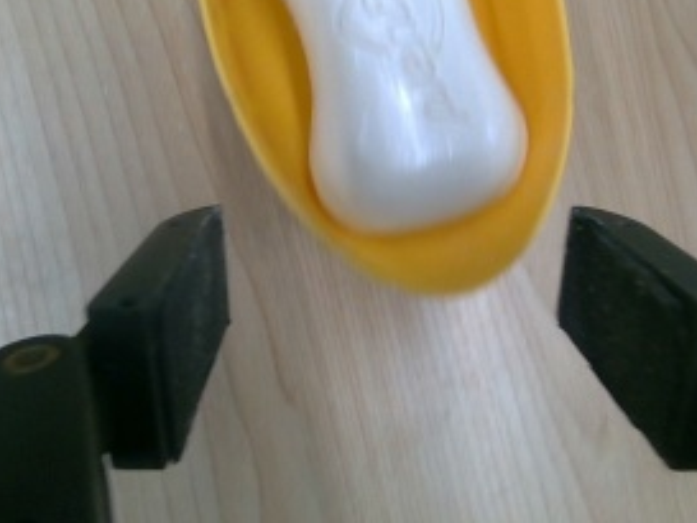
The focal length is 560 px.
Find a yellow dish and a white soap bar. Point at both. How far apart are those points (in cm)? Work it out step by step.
Yellow dish: at (440, 261), depth ≈ 12.8 cm
White soap bar: at (417, 123), depth ≈ 12.5 cm
Offset in the image plane ≈ 3.2 cm
Depth offset = 12.8 − 12.5 = 0.3 cm
Distance = √(offset in the image plane² + depth offset²) = √(3.2² + 0.3²) = 3.2 cm
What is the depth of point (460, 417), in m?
0.176
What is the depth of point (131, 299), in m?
0.069
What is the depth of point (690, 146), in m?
0.178
